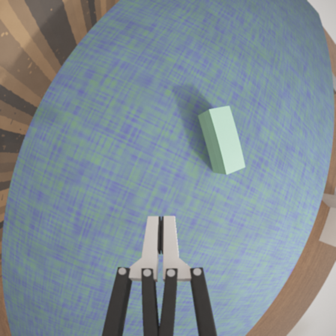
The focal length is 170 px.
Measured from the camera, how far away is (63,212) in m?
0.186

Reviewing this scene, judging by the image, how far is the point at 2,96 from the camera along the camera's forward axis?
28.7cm

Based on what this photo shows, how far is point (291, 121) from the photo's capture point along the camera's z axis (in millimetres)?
276

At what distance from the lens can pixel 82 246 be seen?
0.193 m

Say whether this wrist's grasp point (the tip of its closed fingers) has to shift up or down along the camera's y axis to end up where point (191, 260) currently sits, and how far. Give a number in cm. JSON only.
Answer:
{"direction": "down", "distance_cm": 10.1}

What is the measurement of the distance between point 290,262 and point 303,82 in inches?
17.59

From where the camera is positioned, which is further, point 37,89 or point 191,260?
point 37,89

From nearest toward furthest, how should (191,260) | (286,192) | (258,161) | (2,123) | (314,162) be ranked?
1. (191,260)
2. (258,161)
3. (286,192)
4. (314,162)
5. (2,123)

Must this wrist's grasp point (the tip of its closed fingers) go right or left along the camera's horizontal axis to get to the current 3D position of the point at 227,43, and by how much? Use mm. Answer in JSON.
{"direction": "right", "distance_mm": 109}

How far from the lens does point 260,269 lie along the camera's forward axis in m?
0.277

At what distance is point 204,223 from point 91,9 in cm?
79.9

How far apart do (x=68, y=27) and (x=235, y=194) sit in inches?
27.97

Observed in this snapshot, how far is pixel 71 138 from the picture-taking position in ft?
0.609

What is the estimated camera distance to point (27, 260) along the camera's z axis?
170 mm

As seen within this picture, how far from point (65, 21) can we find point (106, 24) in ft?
1.315

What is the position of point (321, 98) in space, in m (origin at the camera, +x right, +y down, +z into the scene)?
(0.427, -0.193, 0.317)

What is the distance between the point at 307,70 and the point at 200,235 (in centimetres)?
49.3

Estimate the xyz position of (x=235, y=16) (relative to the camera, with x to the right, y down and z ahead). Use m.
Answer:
(0.141, -0.315, 0.238)

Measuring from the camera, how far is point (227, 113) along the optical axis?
199 mm

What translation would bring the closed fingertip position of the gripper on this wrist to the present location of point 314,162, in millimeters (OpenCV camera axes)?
(354, -52, 182)

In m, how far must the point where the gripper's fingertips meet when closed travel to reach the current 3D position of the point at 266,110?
0.260

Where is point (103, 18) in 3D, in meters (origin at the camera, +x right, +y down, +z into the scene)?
(-0.098, -0.230, 0.181)

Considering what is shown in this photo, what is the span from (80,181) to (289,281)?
261.9 cm

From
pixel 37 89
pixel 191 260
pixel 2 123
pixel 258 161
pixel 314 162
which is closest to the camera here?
pixel 191 260

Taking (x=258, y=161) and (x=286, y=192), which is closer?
(x=258, y=161)

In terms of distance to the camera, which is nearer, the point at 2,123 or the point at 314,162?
the point at 314,162

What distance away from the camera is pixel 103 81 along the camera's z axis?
19.1 cm
